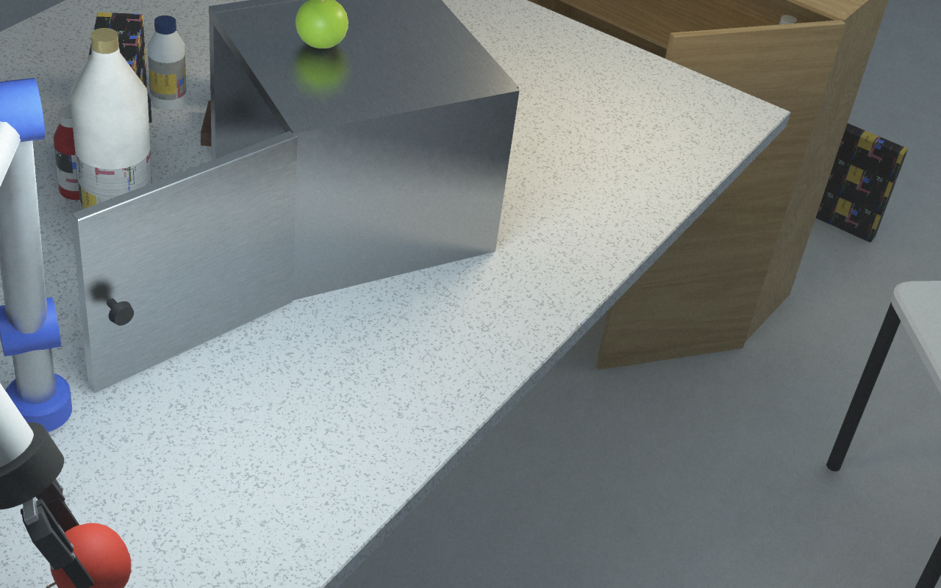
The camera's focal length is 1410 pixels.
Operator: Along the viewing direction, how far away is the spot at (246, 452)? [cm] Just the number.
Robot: 156
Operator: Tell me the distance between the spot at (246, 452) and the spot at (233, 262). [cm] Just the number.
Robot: 23
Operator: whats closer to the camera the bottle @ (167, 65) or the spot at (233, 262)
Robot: spot at (233, 262)
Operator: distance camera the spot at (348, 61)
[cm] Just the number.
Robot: 172
